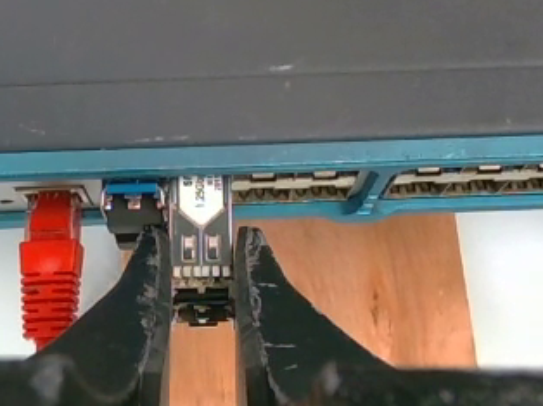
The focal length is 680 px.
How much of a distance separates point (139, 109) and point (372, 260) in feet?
1.04

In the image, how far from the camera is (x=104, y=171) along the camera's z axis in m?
0.14

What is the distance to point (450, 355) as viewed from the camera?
42.4 centimetres

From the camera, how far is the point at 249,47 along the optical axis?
14.7 cm

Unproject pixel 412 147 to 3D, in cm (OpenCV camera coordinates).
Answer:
(2.9, -1.2, 14.3)

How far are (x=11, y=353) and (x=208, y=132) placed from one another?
13.22 inches

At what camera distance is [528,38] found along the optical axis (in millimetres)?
152

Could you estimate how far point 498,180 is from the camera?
0.555 ft

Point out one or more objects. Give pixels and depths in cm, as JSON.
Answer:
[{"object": "blue connector", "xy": [128, 203], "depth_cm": 14.4}, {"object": "red plug", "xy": [51, 266], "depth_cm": 15.1}, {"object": "small metal plug", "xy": [203, 239], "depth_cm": 14.1}]

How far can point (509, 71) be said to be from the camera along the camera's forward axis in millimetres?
149

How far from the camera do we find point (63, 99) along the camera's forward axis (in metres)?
0.14

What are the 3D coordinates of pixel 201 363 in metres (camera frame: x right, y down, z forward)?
(-0.042, 0.096, 0.407)

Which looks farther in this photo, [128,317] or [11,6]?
[11,6]

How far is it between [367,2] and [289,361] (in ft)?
0.32

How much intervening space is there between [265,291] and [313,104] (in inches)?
2.05

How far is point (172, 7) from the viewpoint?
0.15m

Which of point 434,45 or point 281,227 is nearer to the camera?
point 434,45

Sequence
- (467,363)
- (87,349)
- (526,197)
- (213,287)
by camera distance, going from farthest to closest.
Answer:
(467,363) → (526,197) → (213,287) → (87,349)
